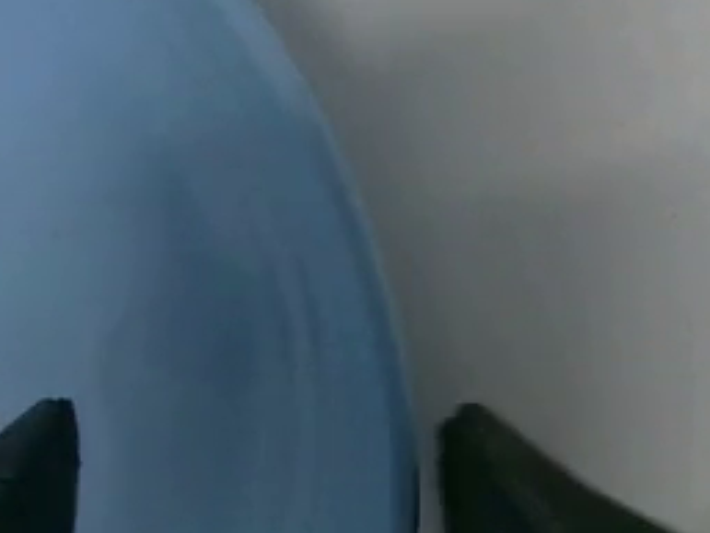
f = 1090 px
### What distance is the point at (330, 515) from the camera at in cm? Round it. Just the number.
15

### Can you estimate how far the point at (189, 205) is from the point at (225, 401) in cm? Round it. Just the number.
3

### depth from camera for the point at (225, 401)
In cm, please. Round it. Just the number.
15

### Given the point at (189, 205) and the point at (484, 517), return the one closer to the camera.
point at (484, 517)

### Distance of the point at (125, 15) from the lens in cm? Round it. Just the number.
14

### Give me the range from the camera to the point at (495, 225). In cm, please. Round it. Just the number.
14

### Would you say the point at (175, 434) lies more than 35 cm from where the camera is?
No.

